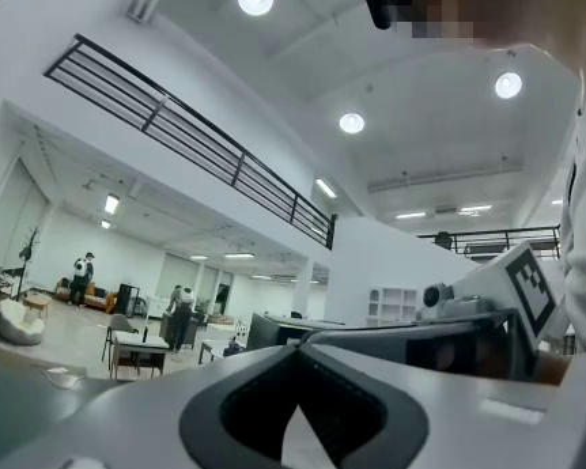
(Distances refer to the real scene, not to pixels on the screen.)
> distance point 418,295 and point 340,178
398.0 centimeters
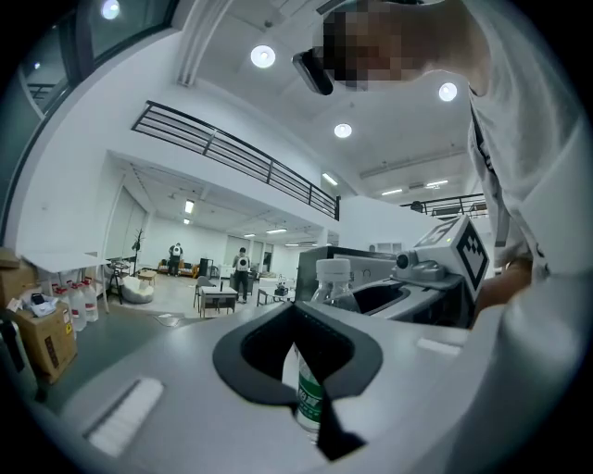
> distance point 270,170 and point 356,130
383.2 centimeters
